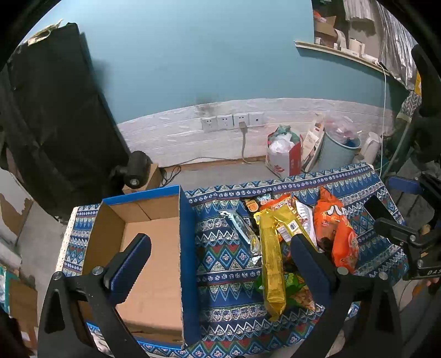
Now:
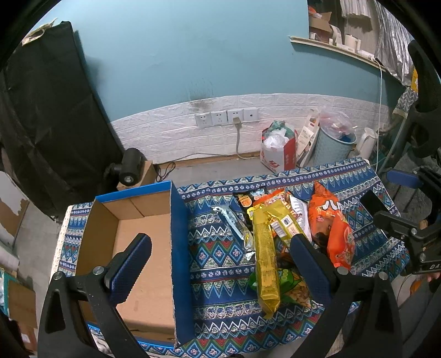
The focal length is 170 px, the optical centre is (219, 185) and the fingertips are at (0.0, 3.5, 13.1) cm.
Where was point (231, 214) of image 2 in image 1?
[238, 219]
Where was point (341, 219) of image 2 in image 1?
[346, 224]
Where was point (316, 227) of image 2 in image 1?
[321, 232]
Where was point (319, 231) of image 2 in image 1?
[324, 236]
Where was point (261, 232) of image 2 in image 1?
[268, 236]
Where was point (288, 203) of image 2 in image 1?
[294, 208]
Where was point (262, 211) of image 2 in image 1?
[269, 216]
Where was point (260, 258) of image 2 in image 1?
[267, 261]
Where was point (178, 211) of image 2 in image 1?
[186, 215]
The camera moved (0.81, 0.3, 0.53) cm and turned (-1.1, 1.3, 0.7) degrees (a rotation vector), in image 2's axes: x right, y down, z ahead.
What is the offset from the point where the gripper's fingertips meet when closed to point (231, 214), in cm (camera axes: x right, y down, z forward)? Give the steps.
In image 1: (238, 219)
Lens distortion: small
Corrected for the turn = (238, 219) rotated by (1.1, -1.3, -0.7) degrees = (234, 215)
Shift in x = 234 - 231 = 3 px, too small to triangulate
Depth by eye: about 36.6 cm
Right of the camera: about 2.7 cm
Down from the camera: about 6.4 cm
From the fingertips = (right, down, depth) - fingertips = (2.7, 6.4, 36.6) - (0.0, 3.5, 13.1) = (2.7, 2.9, 23.5) cm
Between the fingers? no
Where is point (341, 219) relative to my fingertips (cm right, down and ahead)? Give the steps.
In image 1: (346, 224)
Lens distortion: too large to triangulate
Depth by eye: about 24.5 cm
Right of the camera: about 22.3 cm
Down from the camera: about 6.1 cm
From the fingertips = (right, down, depth) - fingertips = (22.3, 6.1, 24.5) - (0.0, 3.5, 13.1) = (22.3, 2.6, 11.4) cm
Between the fingers? no
